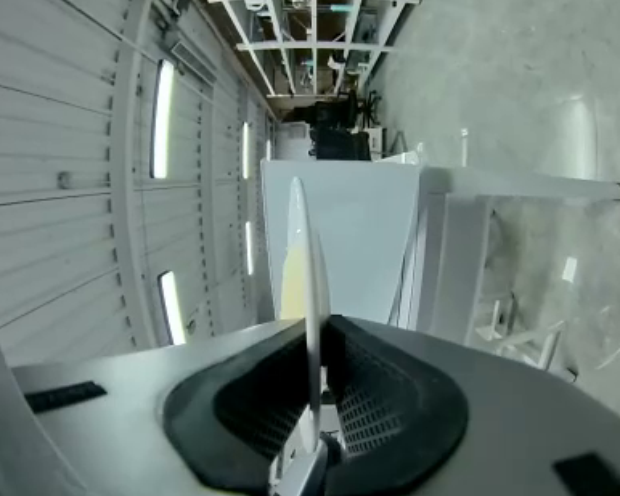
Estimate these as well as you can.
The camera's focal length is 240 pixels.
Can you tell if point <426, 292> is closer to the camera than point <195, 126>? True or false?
True.
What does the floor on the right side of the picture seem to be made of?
Smooth concrete
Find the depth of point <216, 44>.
2.67m.
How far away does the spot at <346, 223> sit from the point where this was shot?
0.37m.
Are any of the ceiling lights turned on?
Yes, several are lit.
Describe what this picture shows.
A sideways wide-angle view from a gripper shows a large pale box-like surface in a workshop-like room, with a bare grey floor on the right and a lit ceiling on the left.
